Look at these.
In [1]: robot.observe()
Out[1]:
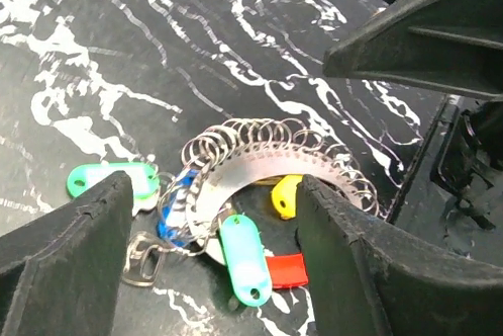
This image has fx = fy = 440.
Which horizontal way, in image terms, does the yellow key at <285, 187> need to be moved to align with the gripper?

Left

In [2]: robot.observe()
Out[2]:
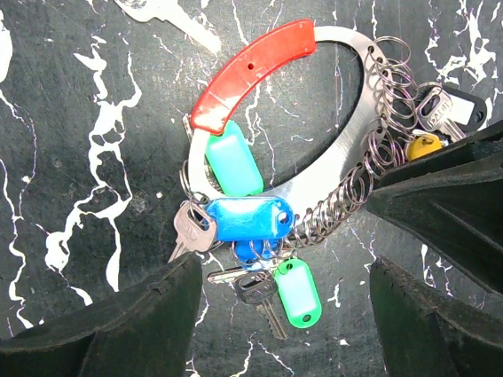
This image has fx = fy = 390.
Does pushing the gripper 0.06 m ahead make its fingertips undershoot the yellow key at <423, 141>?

Yes

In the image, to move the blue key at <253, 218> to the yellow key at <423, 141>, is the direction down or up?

Up

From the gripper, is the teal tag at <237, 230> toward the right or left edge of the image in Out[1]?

Right

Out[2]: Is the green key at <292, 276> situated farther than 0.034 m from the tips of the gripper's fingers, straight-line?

Yes

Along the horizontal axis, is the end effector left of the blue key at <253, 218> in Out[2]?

No

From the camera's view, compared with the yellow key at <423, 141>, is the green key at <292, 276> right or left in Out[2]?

Left

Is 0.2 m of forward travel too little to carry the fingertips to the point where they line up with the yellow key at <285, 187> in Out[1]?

No

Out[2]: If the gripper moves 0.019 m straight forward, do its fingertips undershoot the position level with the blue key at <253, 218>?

Yes

